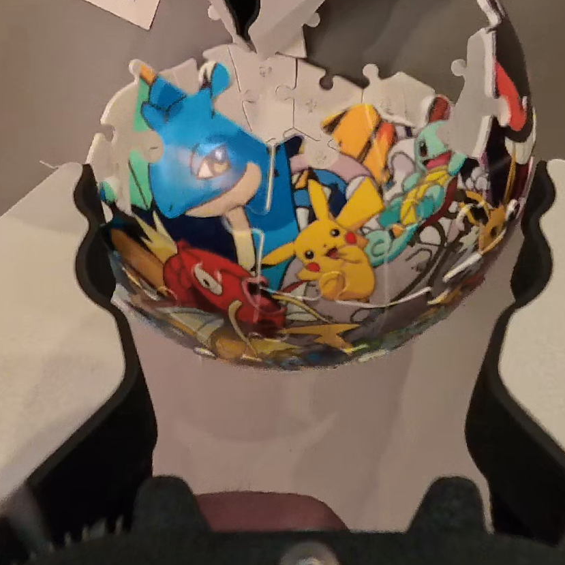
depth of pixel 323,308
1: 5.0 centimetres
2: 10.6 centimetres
2: 10.6 centimetres
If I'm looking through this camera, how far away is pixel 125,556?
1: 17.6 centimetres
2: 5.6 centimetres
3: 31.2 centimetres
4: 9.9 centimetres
2: 5.6 centimetres
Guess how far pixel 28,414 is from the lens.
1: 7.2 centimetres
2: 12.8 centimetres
1: 7.2 centimetres
